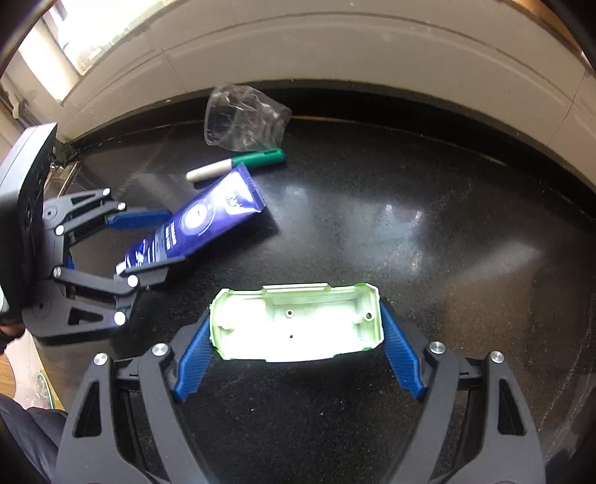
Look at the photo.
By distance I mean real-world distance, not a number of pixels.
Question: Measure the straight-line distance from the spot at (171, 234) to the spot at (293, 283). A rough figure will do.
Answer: The real-world distance between the spot at (171, 234) and the spot at (293, 283) is approximately 10 centimeters.

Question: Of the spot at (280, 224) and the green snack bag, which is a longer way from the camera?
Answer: This photo doesn't show any green snack bag.

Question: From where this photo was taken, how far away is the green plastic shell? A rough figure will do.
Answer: The green plastic shell lies at roughly 11 centimeters from the camera.

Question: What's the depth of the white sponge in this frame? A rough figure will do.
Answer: No white sponge in view, so I can't say.

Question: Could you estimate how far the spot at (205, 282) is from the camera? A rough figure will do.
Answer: The spot at (205, 282) has a depth from the camera of 17 centimeters.

